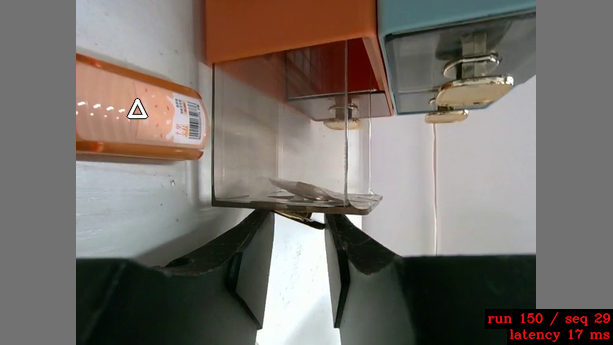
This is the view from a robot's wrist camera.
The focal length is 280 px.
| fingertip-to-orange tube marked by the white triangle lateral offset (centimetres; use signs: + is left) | 4.2 |
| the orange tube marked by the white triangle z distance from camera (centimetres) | 7.8 |
